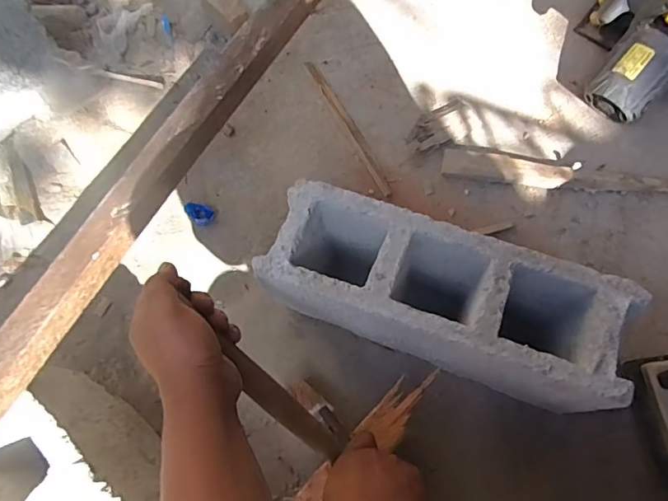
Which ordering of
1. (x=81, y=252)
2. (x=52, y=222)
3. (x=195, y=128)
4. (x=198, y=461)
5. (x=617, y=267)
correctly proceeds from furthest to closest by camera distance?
1. (x=52, y=222)
2. (x=617, y=267)
3. (x=195, y=128)
4. (x=81, y=252)
5. (x=198, y=461)

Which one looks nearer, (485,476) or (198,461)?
(198,461)

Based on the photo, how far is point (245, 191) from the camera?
2.459 feet

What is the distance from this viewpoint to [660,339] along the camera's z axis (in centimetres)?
60.4

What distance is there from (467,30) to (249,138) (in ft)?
1.418

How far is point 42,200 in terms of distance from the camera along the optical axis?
72.7 cm

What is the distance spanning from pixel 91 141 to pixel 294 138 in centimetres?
30.6

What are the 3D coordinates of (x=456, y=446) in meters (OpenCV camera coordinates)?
(0.155, 0.246, 0.590)

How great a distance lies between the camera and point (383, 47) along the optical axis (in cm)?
83.0

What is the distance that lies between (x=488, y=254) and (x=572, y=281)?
0.283 ft

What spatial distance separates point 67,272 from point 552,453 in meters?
0.596

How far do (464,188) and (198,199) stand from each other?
0.406m

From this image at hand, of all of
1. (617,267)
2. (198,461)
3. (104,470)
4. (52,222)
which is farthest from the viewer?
(52,222)

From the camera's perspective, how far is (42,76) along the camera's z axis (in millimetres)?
727

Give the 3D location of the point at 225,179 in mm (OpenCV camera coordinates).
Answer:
(-168, -111, 758)

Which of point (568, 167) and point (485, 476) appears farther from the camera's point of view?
point (568, 167)

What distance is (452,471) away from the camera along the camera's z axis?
1.901 feet

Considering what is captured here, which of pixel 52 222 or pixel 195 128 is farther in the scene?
pixel 52 222

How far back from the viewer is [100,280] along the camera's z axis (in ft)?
1.713

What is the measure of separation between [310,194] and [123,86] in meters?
0.447

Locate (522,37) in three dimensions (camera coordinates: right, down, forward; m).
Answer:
(0.334, -0.376, 0.819)

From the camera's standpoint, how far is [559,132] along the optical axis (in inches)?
28.93

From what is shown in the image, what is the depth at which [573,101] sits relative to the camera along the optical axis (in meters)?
0.752
